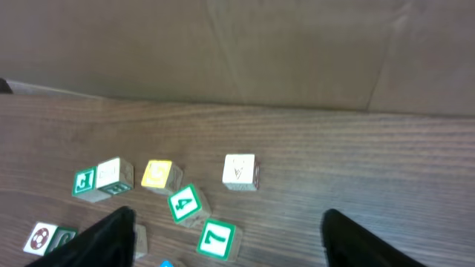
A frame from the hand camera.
Align with the pale patterned cube at x=114, y=184: left or right?

Left

After going 50mm forward, am I still short of the plain pale cube at x=241, y=164? True or false?

True

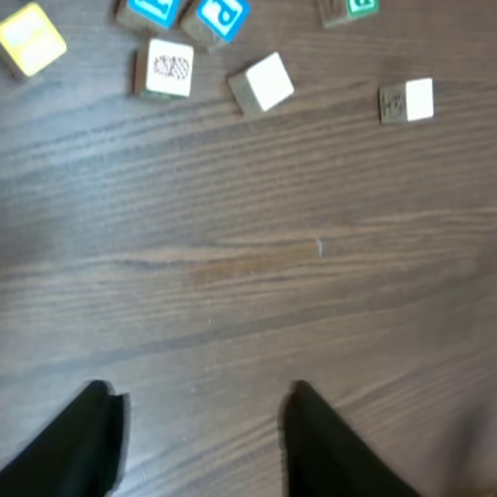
Align with the pale patterned cube at x=263, y=85: left or right?

Right

After going 190mm forward, am I still short of the pale patterned cube at x=263, y=85? True or false?

True

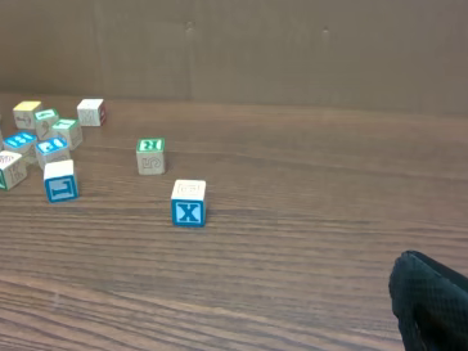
After going 300mm forward, am I still short of the soccer-ball block at x=188, y=201? True or false?

False

